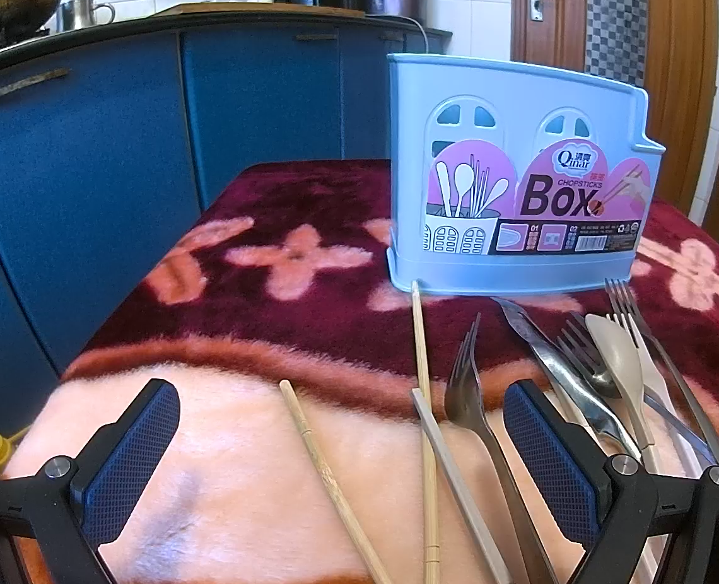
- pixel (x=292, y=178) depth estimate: 16.5 inches.
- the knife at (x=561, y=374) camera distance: 6.4 inches.
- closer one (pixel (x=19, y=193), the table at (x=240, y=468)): The table at (x=240, y=468).
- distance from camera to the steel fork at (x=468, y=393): 6.0 inches.
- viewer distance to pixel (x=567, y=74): 6.4 inches.
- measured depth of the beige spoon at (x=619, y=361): 5.7 inches.
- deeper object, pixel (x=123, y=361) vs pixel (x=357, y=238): Pixel (x=357, y=238).
